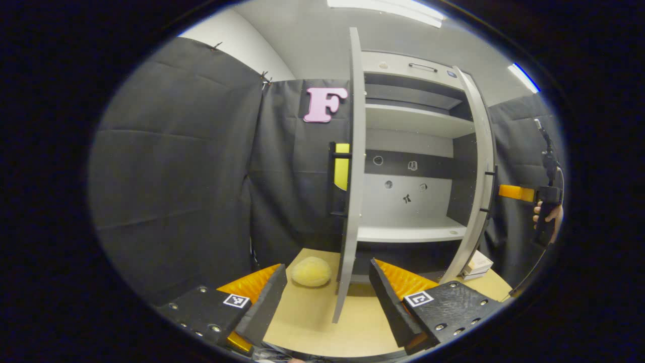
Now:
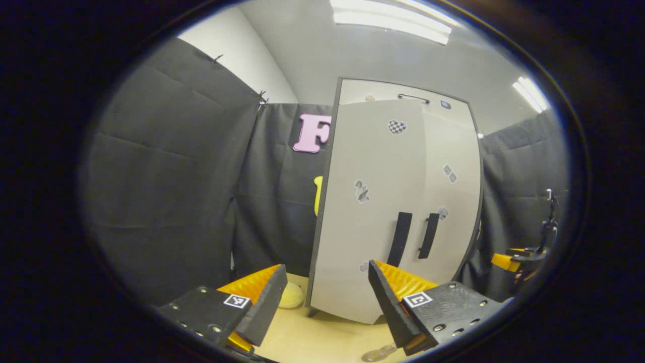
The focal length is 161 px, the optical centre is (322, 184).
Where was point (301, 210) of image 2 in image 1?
[318, 180]
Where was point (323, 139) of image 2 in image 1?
[333, 109]
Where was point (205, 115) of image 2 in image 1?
[211, 95]
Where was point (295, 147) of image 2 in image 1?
[306, 118]
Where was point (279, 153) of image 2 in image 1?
[290, 126]
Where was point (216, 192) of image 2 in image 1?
[229, 170]
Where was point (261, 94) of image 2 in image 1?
[263, 74]
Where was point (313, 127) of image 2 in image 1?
[322, 99]
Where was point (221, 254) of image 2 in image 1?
[239, 236]
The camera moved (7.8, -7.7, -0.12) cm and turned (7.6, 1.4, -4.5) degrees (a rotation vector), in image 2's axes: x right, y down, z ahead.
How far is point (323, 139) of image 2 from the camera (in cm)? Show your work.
In image 1: (333, 109)
Lens distortion: too large to triangulate
Depth ≈ 99.7 cm
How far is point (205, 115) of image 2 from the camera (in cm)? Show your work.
In image 1: (211, 95)
Lens distortion: too large to triangulate
Depth ≈ 66.2 cm
